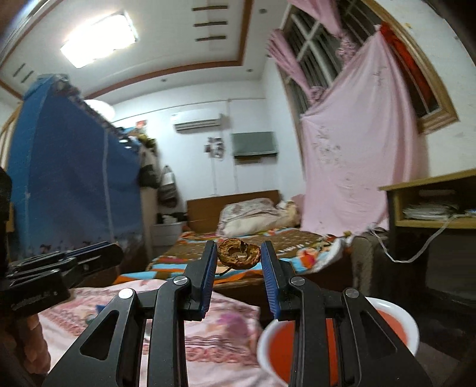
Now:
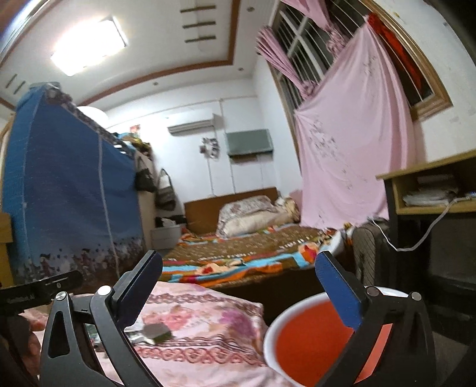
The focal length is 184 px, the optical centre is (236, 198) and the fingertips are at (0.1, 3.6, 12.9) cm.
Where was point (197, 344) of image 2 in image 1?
[195, 344]
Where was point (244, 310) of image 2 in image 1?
[241, 313]
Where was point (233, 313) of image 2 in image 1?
[230, 314]
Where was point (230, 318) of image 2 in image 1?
[227, 320]
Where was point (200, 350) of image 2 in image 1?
[198, 349]
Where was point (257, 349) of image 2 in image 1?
[252, 350]
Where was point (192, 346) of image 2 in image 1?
[190, 345]
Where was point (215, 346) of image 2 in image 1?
[212, 346]
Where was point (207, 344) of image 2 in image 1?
[205, 344]
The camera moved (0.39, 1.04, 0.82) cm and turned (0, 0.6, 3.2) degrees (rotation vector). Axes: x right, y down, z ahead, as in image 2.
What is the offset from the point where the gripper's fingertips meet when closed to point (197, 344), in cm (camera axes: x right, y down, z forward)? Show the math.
In image 1: (195, 344)
Lens distortion: too large to triangulate
Depth by eye ≈ 16.9 cm
Right of the camera ≈ -4.7 cm
Down from the camera ≈ 18.0 cm
From the fingertips = (right, down, depth) − fingertips = (-4.7, 18.0, 16.9) − (0.1, 3.6, 12.9) = (-4.8, 14.4, 4.0) cm
If I closed now, would that point be between the fingertips? no
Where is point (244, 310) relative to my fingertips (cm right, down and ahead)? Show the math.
In image 1: (241, 313)
Lens distortion: too large to triangulate
Depth by eye ≈ 30.6 cm
Right of the camera ≈ 1.5 cm
Down from the camera ≈ 21.6 cm
From the fingertips = (right, down, depth) − fingertips = (1.5, 21.6, 30.6) − (0.1, 3.6, 12.9) = (1.4, 18.0, 17.7) cm
If I closed now, would that point be between the fingertips? no
